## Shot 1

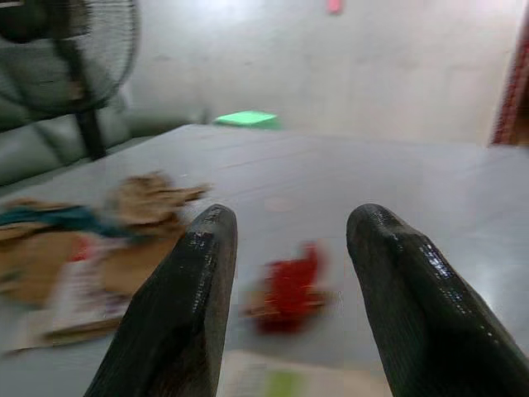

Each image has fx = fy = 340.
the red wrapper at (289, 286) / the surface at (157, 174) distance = 0.273 m
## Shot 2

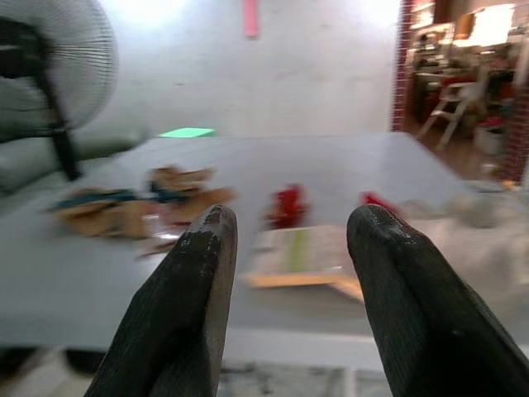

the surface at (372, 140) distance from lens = 0.898 m
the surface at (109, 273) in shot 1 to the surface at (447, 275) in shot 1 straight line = 0.275 m
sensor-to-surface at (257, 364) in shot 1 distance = 0.198 m
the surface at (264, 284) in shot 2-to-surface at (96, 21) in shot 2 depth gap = 0.501 m
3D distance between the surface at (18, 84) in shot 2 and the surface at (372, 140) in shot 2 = 0.915 m
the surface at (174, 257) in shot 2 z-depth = 0.069 m
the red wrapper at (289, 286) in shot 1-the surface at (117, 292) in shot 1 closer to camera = the red wrapper at (289, 286) in shot 1
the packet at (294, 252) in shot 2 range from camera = 0.340 m
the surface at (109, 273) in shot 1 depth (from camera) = 0.279 m
